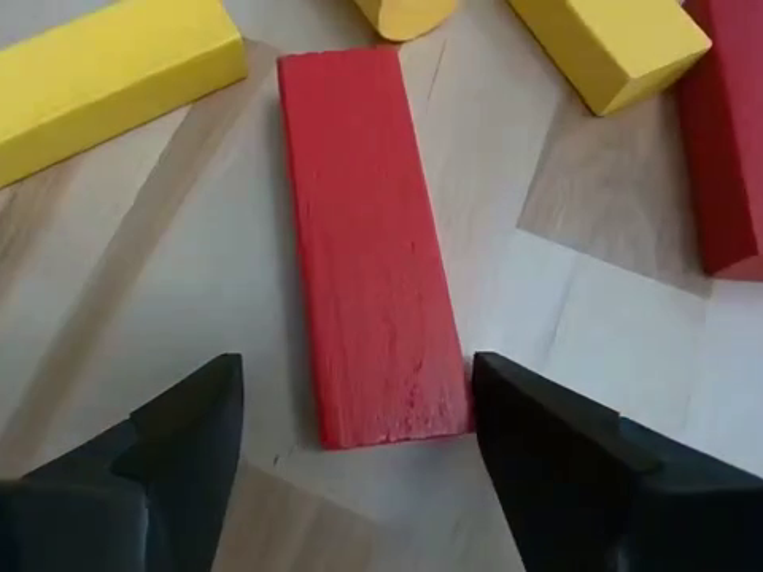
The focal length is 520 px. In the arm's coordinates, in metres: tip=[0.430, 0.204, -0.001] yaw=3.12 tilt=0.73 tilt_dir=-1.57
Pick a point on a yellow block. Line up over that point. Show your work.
Yellow block: pixel (46, 97)
Going straight down, the gripper lands at: (355, 376)
Error right in the image ≈ -0.069 m
Error up in the image ≈ 0.060 m
Image right, in the arm's axes = (cos(yaw), sin(yaw)) = (cos(3.12), sin(3.12)) = (-1.000, 0.022)
Image up, in the arm's axes = (-sin(yaw), cos(yaw)) = (-0.022, -1.000)
Move = error right × image right + error up × image up = -0.069 × (-1.000, 0.022) + 0.060 × (-0.022, -1.000) = (0.068, -0.062) m
Target = tip + move = (0.430, 0.204) + (0.068, -0.062) = (0.498, 0.142) m
Length of the move = √(0.068² + (-0.062)²) = 0.092 m
Lined up already (within 0.02 m)? 0.092 ≥ 0.02, so no
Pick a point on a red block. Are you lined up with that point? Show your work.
Red block: pixel (741, 92)
Going straight down, the gripper lands at: (355, 376)
Error right in the image ≈ 0.089 m
Error up in the image ≈ 0.063 m
Image right, in the arm's axes = (cos(yaw), sin(yaw)) = (cos(3.12), sin(3.12)) = (-1.000, 0.022)
Image up, in the arm's axes = (-sin(yaw), cos(yaw)) = (-0.022, -1.000)
Move = error right × image right + error up × image up = 0.089 × (-1.000, 0.022) + 0.063 × (-0.022, -1.000) = (-0.090, -0.061) m
Target = tip + move = (0.430, 0.204) + (-0.090, -0.061) = (0.340, 0.143) m
Length of the move = √((-0.090)² + (-0.061)²) = 0.109 m
Lined up (within 0.02 m)? 0.109 ≥ 0.02, so no
